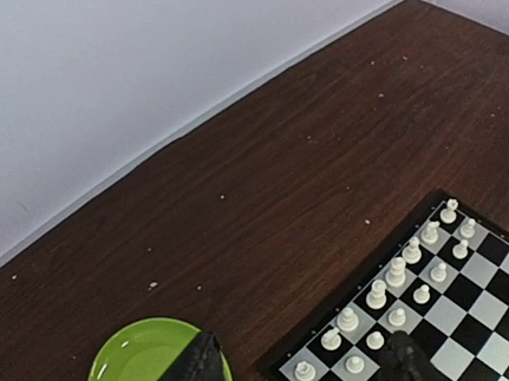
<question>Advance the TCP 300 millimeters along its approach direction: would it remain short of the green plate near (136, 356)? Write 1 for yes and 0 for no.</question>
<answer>0</answer>
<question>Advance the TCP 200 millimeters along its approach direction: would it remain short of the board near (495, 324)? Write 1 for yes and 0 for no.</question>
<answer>0</answer>
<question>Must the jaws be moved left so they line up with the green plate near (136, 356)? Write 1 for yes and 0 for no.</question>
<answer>1</answer>
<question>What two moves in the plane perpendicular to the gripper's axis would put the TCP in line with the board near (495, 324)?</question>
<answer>7.3 inches to the right, 8.0 inches down</answer>
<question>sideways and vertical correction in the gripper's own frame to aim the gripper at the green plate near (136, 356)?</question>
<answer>6.5 inches to the left, 9.7 inches down</answer>
